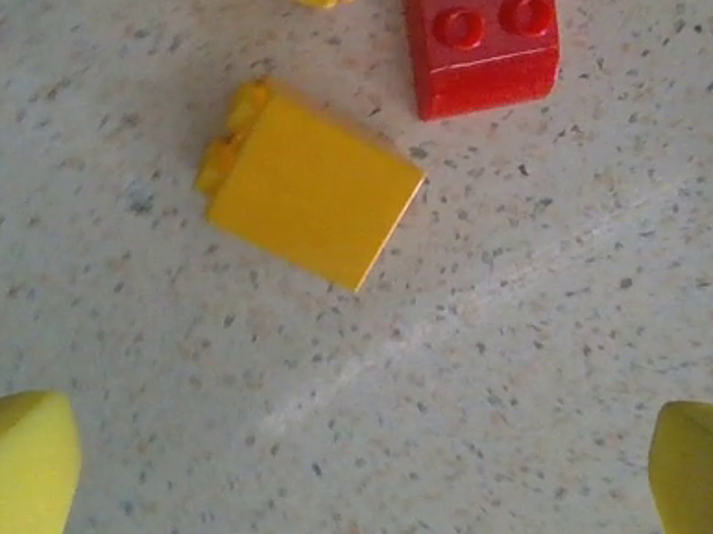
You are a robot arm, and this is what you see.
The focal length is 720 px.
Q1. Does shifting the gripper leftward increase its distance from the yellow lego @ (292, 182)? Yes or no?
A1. no

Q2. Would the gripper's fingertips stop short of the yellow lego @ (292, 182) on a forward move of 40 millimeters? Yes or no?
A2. yes

